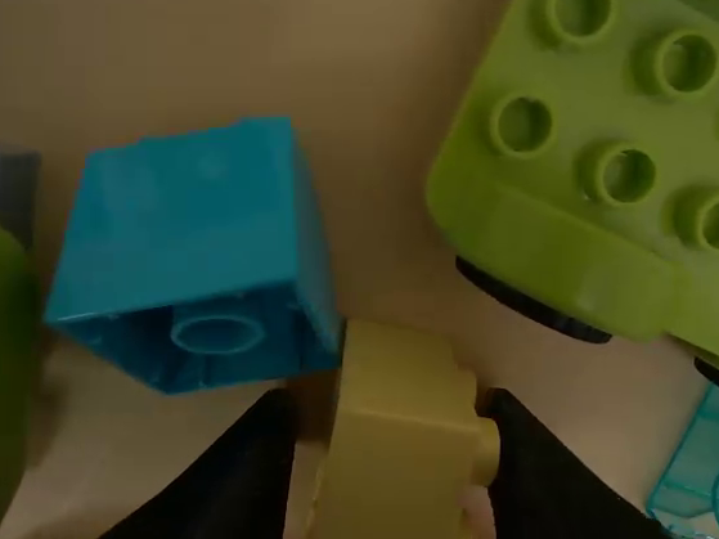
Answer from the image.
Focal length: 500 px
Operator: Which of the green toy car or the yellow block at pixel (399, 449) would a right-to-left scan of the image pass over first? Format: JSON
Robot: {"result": "the green toy car"}
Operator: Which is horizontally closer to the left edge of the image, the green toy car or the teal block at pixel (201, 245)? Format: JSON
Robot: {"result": "the teal block"}
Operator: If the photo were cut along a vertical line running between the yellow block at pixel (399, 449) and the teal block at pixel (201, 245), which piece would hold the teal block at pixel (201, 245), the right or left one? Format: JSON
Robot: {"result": "left"}
